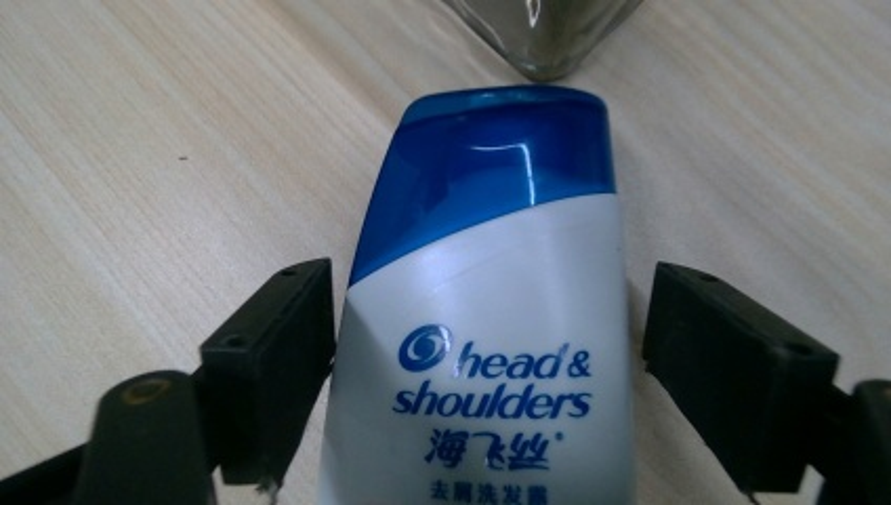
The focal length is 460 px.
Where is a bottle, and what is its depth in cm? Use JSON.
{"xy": [480, 398], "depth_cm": 7.4}
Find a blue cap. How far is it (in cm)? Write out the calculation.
Pixel: (499, 150)
Endpoints: (373, 196), (607, 114)
Size in the image = √((607 − 373)² + (196 − 114)²) = 248 px
True size ≈ 4.8 cm
Distance = focal length × true size ÷ size in the image = 460 × 4.8 ÷ 248 = 8.9 cm
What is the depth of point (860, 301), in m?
0.106
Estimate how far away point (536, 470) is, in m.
0.072
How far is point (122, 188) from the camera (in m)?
0.121
